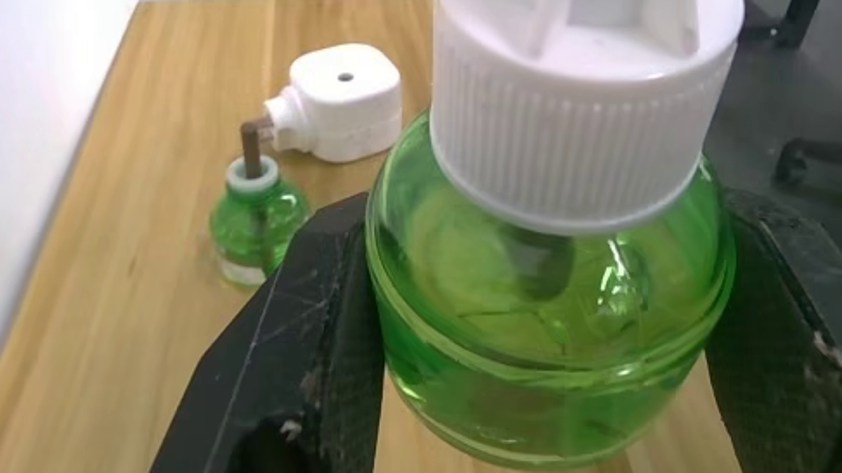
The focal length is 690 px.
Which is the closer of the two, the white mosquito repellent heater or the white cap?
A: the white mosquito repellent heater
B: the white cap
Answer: B
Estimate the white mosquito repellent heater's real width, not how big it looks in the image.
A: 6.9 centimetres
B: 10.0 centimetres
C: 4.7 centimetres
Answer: A
